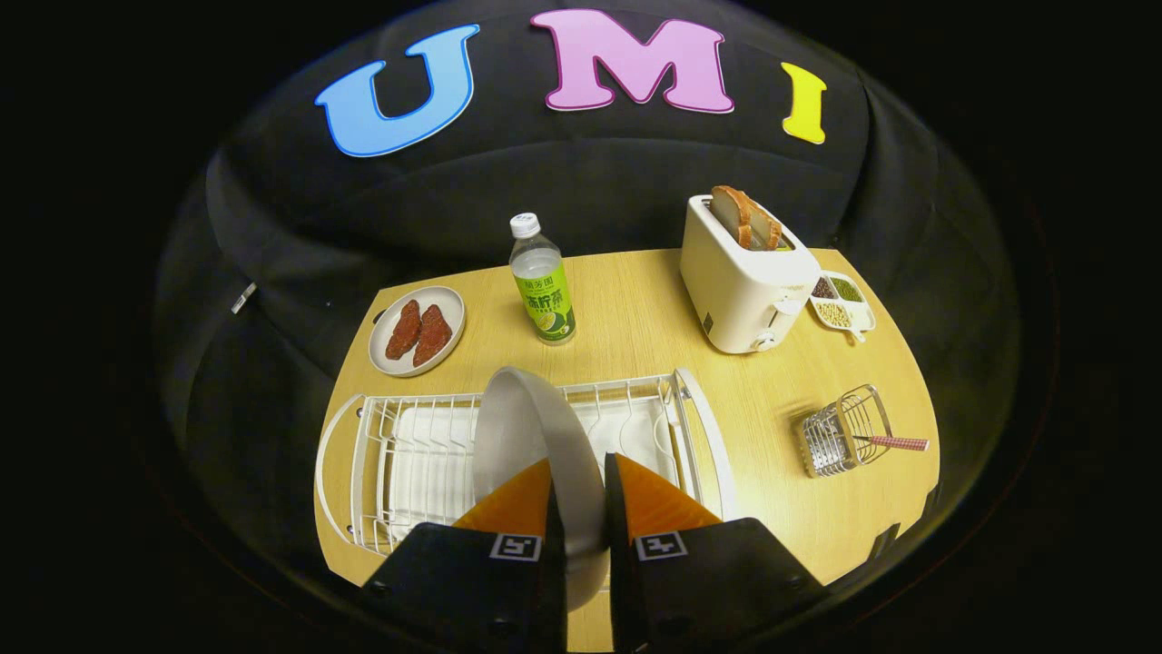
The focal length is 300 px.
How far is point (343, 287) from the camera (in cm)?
56.2
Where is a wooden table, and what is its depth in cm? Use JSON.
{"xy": [635, 318], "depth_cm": 45.7}
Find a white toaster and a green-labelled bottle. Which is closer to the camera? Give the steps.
White toaster: pixel (744, 281), depth ≈ 28.3 cm
Green-labelled bottle: pixel (542, 281), depth ≈ 32.4 cm
Comparison: 28.3 < 32.4
Closer to the camera: white toaster
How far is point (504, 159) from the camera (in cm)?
40.5
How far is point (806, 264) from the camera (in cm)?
27.2
